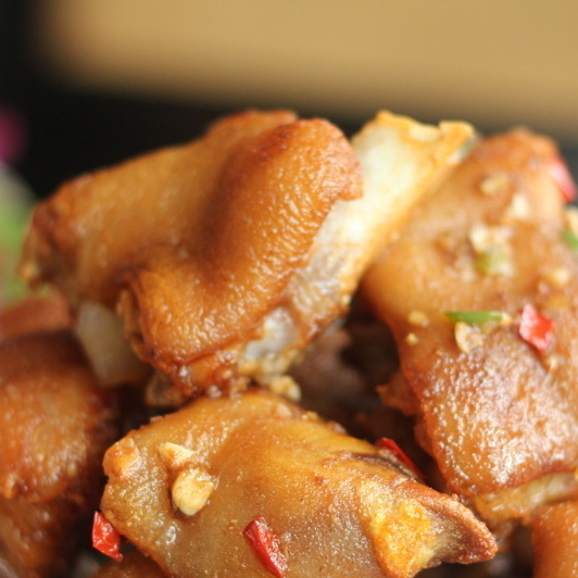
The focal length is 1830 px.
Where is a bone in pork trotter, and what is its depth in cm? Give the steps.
Location: (234, 237)
Endpoints: (35, 285), (468, 136)
Apparent size = √((468 − 35)² + (285 − 136)²) = 458 px
Actual size ≈ 7.0 cm
Depth = focal length × actual size ÷ apparent size = 1830 × 7.0 ÷ 458 = 28.0 cm
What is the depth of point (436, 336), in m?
0.277
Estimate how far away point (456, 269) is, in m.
0.284
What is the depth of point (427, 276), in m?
0.283
